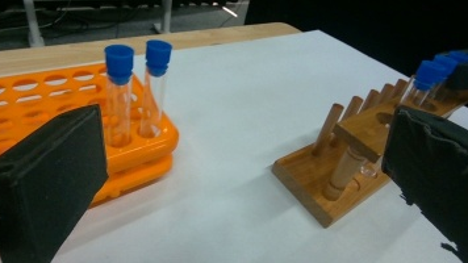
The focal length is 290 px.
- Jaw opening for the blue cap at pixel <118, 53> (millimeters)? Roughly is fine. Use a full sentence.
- The blue cap at pixel <118, 53> is approximately 13 mm in width.
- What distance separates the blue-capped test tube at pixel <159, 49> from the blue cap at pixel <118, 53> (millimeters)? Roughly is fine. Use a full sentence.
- The actual distance between the blue-capped test tube at pixel <159, 49> and the blue cap at pixel <118, 53> is close to 26 mm.
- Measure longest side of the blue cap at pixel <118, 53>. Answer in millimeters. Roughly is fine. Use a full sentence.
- The length of the blue cap at pixel <118, 53> is about 23 mm.
